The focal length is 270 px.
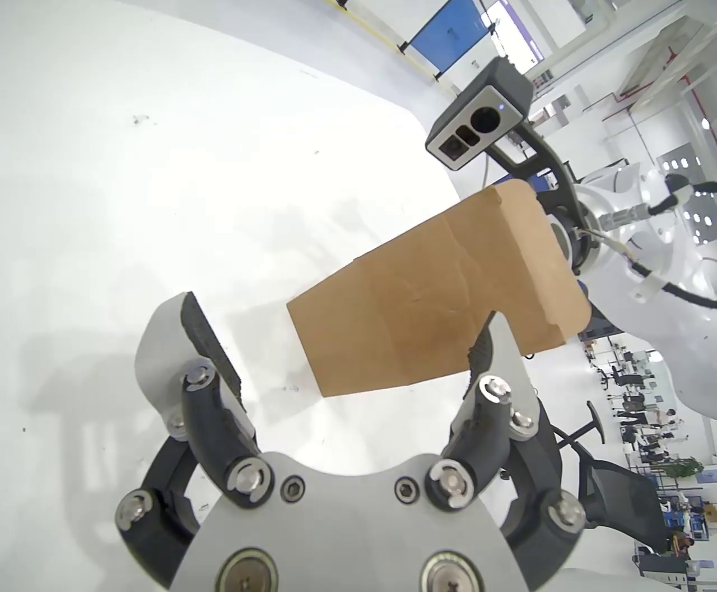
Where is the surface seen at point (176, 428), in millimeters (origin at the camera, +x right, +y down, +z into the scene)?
(-50, 36, 75)

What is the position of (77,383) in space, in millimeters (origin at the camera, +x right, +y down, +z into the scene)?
(-131, 38, 120)

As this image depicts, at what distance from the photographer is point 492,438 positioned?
66 millimetres

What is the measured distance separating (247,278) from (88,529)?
0.519 ft

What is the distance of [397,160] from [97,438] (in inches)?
19.61

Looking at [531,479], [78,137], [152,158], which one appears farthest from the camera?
[152,158]

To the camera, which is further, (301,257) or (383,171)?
(383,171)

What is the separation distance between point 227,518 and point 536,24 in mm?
7376

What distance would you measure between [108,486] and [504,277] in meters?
0.21

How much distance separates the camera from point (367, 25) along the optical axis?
2790mm

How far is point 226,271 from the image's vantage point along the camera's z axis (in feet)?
0.63

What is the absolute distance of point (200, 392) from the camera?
7.2cm

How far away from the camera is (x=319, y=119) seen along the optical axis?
0.34m

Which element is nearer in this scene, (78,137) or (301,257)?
(78,137)

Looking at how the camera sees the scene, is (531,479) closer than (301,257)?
Yes

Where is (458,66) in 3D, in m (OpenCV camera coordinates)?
(1.733, -3.742, 4.033)

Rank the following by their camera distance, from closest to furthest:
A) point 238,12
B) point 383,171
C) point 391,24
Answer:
point 383,171 → point 238,12 → point 391,24

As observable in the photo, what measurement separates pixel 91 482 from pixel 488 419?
0.17 m

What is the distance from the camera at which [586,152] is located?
15.497 feet

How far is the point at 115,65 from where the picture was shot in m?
0.18

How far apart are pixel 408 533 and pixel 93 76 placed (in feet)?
0.99

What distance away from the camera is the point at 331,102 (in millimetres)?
367

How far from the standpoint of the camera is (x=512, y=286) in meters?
0.12
